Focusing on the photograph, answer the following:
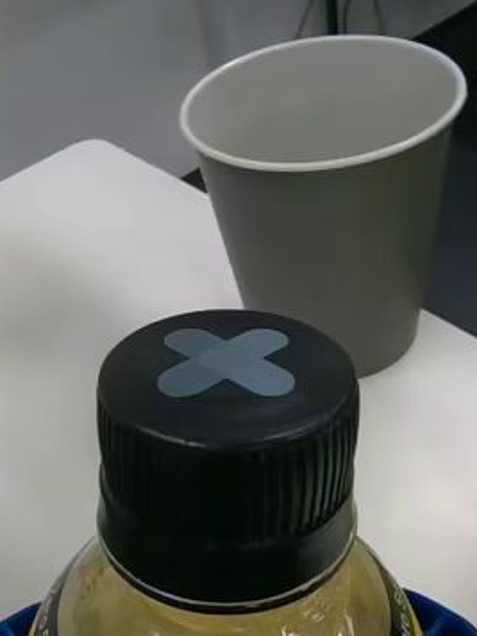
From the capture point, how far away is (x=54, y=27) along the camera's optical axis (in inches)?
73.00

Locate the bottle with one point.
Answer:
[227,522]

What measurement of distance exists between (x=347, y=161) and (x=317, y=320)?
15.1 centimetres

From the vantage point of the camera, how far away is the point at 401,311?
58.2 centimetres

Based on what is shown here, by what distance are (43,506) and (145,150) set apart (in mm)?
1796

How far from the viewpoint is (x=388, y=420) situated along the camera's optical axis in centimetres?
58.2

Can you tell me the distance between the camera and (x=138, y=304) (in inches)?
29.50

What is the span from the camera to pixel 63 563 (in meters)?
0.52

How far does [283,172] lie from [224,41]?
194.0 centimetres

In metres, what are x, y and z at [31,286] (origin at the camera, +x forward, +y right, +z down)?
(0.805, -0.236, -0.034)

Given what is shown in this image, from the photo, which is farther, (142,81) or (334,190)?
(142,81)

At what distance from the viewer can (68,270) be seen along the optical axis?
815mm

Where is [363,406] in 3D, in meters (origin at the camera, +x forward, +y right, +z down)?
(0.598, 0.106, 0.076)

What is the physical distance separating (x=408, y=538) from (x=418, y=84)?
0.35 metres

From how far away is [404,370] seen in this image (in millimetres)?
621

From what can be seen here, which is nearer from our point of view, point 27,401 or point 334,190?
point 334,190

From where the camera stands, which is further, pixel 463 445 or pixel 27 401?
pixel 27 401

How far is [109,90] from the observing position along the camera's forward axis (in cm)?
204.6
